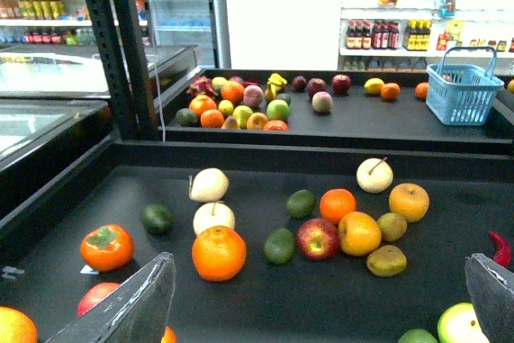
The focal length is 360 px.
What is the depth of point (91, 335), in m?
0.07
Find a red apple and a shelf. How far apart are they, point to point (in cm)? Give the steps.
Red apple: at (317, 239), depth ~ 68.6 cm
Shelf: at (297, 317), depth ~ 59.4 cm
Gap across the image ~ 12.4 cm
Depth gap = 68.6 - 59.4 = 9.2 cm
Distance = sqrt(gap across the image**2 + depth gap**2) = sqrt(12.4**2 + 9.2**2) = 15.4 cm
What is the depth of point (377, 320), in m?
0.59
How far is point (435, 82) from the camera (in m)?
1.66
